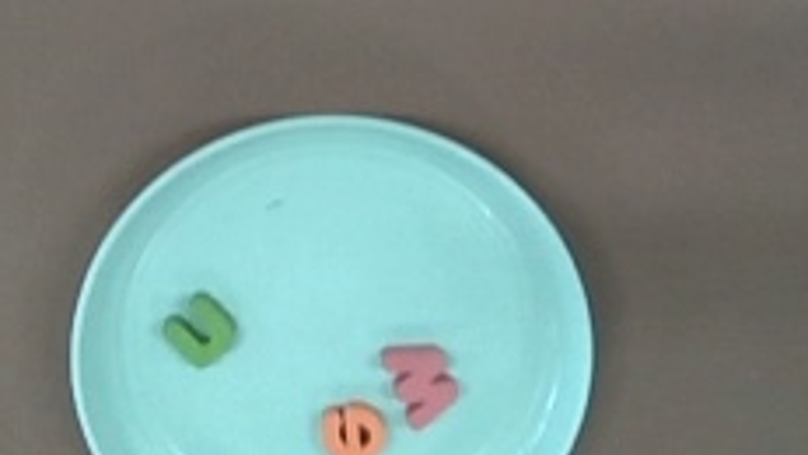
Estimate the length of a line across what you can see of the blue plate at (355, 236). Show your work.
True size: about 19.7 cm
Opposite edges: (71, 355), (589, 355)
Size in pixels = 589 - 71 = 518 px
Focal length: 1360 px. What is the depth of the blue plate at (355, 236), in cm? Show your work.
Depth = focal length * true size / size in pixels = 1360 * 19.7 / 518 = 51.7 cm
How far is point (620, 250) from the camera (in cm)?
53.0
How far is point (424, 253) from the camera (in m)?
0.523
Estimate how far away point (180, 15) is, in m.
0.507
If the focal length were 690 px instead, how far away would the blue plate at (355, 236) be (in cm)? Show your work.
Depth = focal length * true size / size in pixels = 690 * 19.7 / 518 = 26.2 cm
